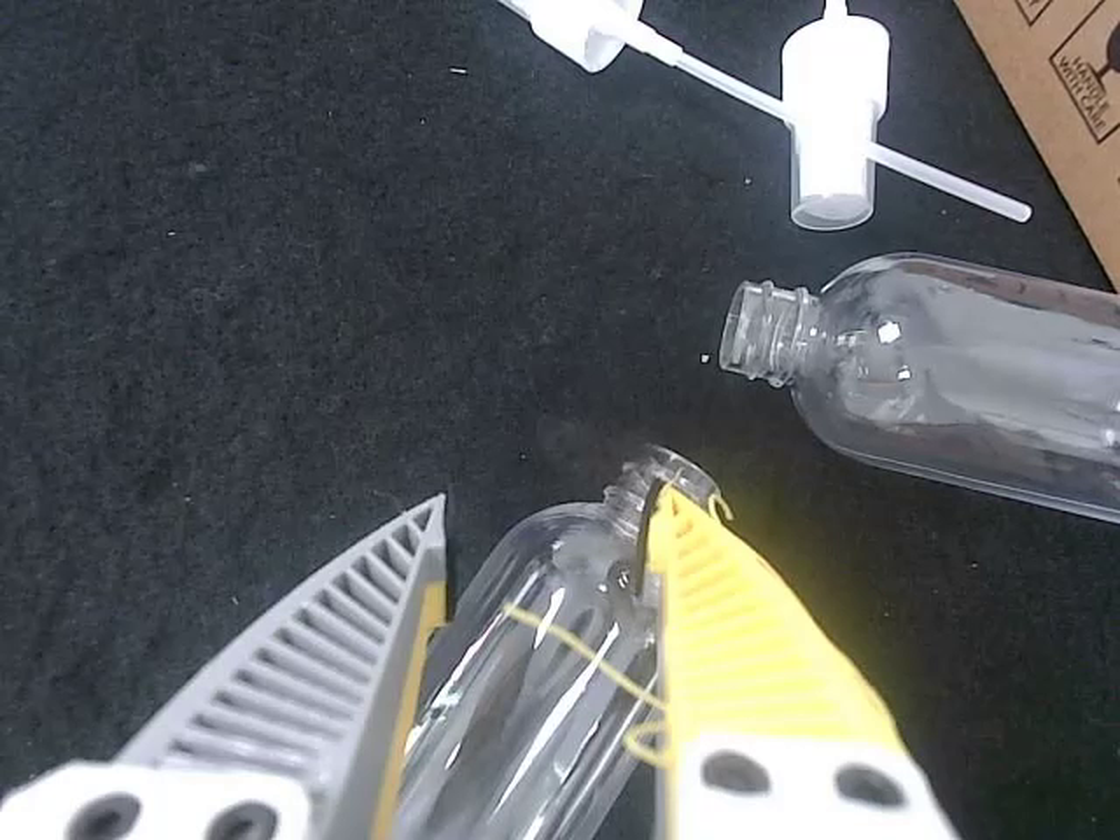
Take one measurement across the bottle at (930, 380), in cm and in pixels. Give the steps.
Actual span ≈ 4.1 cm
Endpoints: (911, 472), (957, 262)
Apparent span = sqrt((957 - 911)^2 + (472 - 262)^2) = 215 px
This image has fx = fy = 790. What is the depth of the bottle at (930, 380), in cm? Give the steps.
Distance = focal length * actual span / apparent span = 790 * 4.1 / 215 = 15.1 cm
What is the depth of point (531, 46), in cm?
20.2
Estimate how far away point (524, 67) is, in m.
0.201
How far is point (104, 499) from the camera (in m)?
0.175
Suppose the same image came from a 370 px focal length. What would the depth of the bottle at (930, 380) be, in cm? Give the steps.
Distance = focal length * actual span / apparent span = 370 * 4.1 / 215 = 7.1 cm
